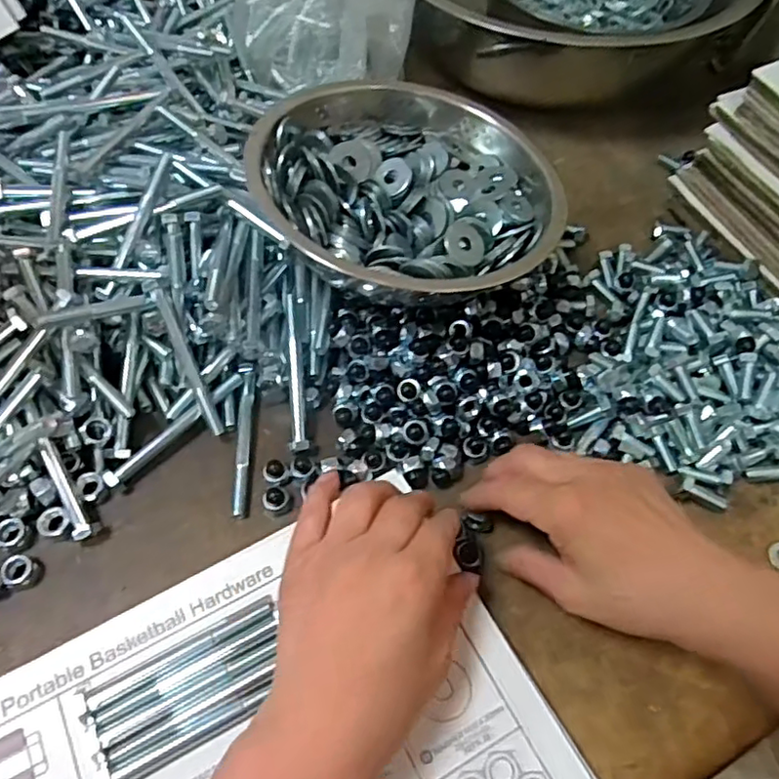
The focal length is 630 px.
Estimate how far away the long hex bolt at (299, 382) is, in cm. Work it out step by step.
Endpoints: (293, 296), (299, 452)
Physical size ≈ 10.3 cm
Size in the image = √((299 − 293)² + (452 − 296)²) = 156 px
Distance from the camera = focal length × physical size ÷ size in the image = 630 × 10.3 ÷ 156 = 41.6 cm
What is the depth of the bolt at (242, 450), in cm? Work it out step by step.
Endpoints: (247, 363), (241, 518)
Physical size ≈ 10.2 cm
Size in the image = √((247 − 241)² + (518 − 363)²) = 155 px
Distance from the camera = focal length × physical size ÷ size in the image = 630 × 10.2 ÷ 155 = 41.5 cm
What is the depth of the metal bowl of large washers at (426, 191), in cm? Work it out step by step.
Endpoints: (249, 191), (565, 193)
Physical size ≈ 22.0 cm
Size in the image = √((565 − 249)² + (193 − 191)²) = 316 px
Distance from the camera = focal length × physical size ÷ size in the image = 630 × 22.0 ÷ 316 = 43.9 cm
